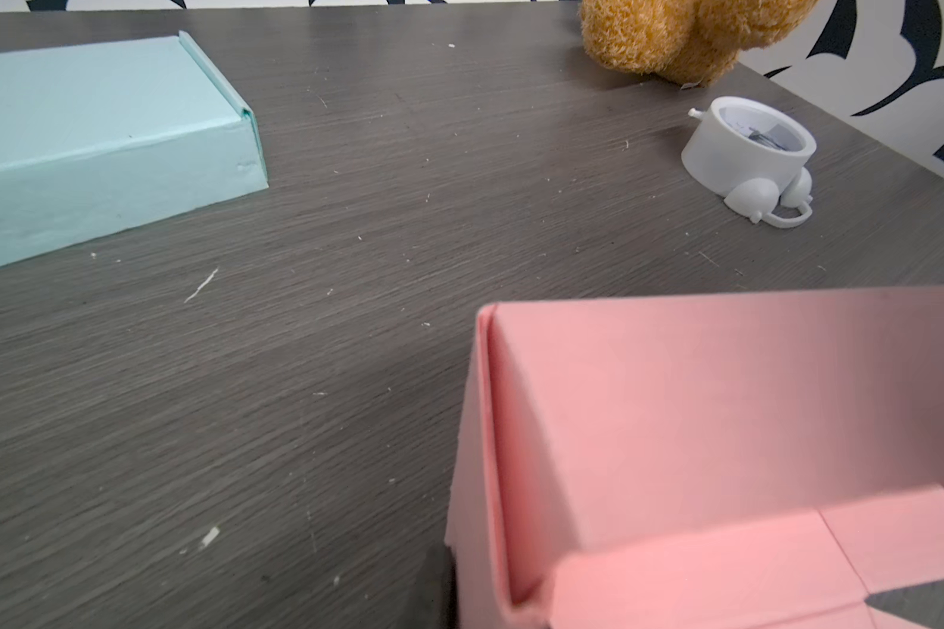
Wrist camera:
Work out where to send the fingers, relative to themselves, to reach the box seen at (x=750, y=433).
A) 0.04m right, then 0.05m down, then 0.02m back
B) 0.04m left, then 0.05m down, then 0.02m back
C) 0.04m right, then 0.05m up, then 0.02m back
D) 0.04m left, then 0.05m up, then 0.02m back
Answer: C) 0.04m right, then 0.05m up, then 0.02m back
